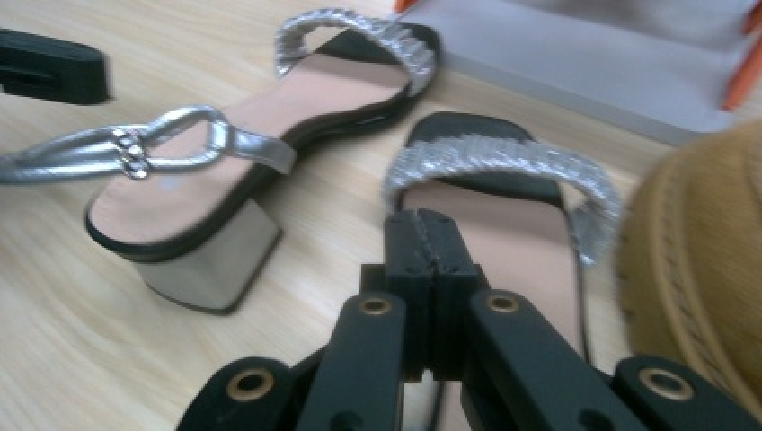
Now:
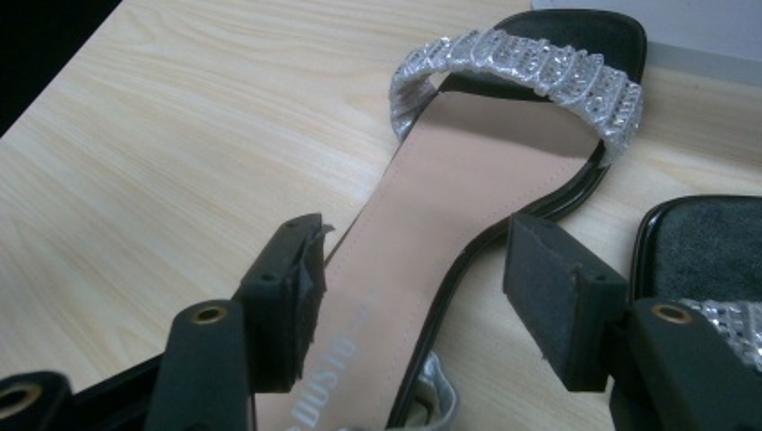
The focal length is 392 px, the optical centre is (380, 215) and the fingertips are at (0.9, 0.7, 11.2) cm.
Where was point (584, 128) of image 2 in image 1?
[403, 74]
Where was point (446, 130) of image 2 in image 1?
[314, 72]
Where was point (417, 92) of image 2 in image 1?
[296, 46]
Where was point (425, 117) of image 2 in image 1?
[300, 65]
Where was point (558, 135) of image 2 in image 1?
[386, 77]
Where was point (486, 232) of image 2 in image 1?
[329, 115]
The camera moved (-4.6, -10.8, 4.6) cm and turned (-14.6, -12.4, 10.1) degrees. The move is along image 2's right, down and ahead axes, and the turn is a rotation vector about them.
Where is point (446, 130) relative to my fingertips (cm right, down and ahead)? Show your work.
Match in image 1: (314, 72)
Lens distortion: small
Without the rotation = (314, 72) rotated by (14.6, 12.4, -10.1) degrees = (360, -42)
Disparity in y = -42 - 130 = -172 px
Pixels from centre = -42 - 215 = -257 px
Depth = (focal length × move down - pixels from centre × move ahead) / disparity = (392 × (-10.8) - (-257) × 4.6) / (-172) = (-4233.6 - (-1182.2)) / (-172) = -3051.4 / (-172) = 17.7 cm
Right of the camera = (x - centre x) × depth / focal length = (446 - 380) × 17.7 / 392 = 3.0 cm
Down from the camera = (y - centre y) × depth / focal length = (130 - 215) × 17.7 / 392 = -3.8 cm
Offset = (right, down, depth) - fingertips = (3.0, -3.8, 17.7) - (0.9, 0.7, 11.2) = (2.1, -4.5, 6.5) cm
Is that point where the fingertips would close? no
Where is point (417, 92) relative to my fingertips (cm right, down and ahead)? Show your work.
Match in image 1: (296, 46)
Lens distortion: small
Without the rotation = (296, 46) rotated by (14.6, 12.4, -10.1) degrees = (335, -68)
Disparity in y = -68 - 92 = -160 px
Pixels from centre = -68 - 215 = -283 px
Depth = (focal length × move down - pixels from centre × move ahead) / disparity = (392 × (-10.8) - (-283) × 4.6) / (-160) = (-4233.6 - (-1301.8)) / (-160) = -2931.8 / (-160) = 18.3 cm
Right of the camera = (x - centre x) × depth / focal length = (417 - 380) × 18.3 / 392 = 1.7 cm
Down from the camera = (y - centre y) × depth / focal length = (92 - 215) × 18.3 / 392 = -5.7 cm
Offset = (right, down, depth) - fingertips = (1.7, -5.7, 18.3) - (0.9, 0.7, 11.2) = (0.8, -6.4, 7.1) cm
Is that point where the fingertips would close? no
